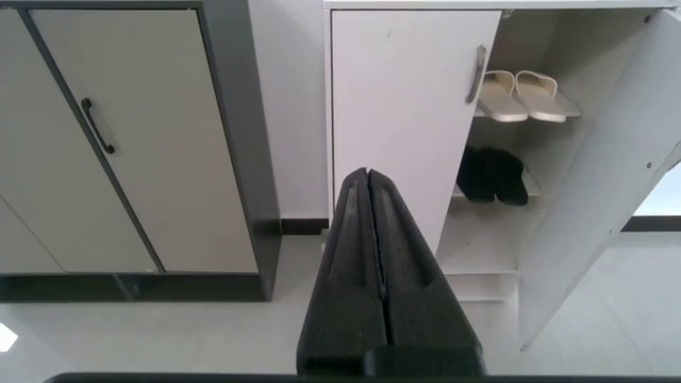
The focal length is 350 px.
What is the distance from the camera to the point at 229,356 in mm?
888

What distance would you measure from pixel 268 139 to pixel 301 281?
42.1cm

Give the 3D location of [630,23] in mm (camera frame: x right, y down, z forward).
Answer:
(458, -268, 544)

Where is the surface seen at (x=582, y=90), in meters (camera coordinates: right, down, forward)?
(0.464, -0.198, 0.657)

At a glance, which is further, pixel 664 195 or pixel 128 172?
pixel 664 195

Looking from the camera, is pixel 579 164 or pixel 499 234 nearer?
pixel 579 164

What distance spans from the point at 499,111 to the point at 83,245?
3.116 ft

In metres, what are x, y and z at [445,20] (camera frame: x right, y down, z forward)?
(0.154, -0.248, 0.497)

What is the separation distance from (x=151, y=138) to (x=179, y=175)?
8.5 cm

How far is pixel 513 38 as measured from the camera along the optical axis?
2.538ft

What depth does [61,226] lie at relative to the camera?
0.786 metres

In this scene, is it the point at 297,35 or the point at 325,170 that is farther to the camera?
the point at 325,170

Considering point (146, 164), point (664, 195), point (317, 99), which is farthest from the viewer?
point (664, 195)

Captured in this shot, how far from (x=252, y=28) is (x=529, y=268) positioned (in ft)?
2.822

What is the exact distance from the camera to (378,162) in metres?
0.657

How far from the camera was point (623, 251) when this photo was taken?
3.600ft

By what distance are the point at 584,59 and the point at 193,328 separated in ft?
3.553

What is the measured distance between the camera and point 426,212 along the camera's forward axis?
0.753 metres

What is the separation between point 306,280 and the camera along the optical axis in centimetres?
104.4

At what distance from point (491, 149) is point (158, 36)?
0.760 m

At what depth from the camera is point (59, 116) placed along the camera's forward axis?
60.4 cm

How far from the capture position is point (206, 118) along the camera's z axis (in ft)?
1.951

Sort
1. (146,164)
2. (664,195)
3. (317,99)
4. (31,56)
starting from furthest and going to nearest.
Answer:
(664,195), (317,99), (146,164), (31,56)
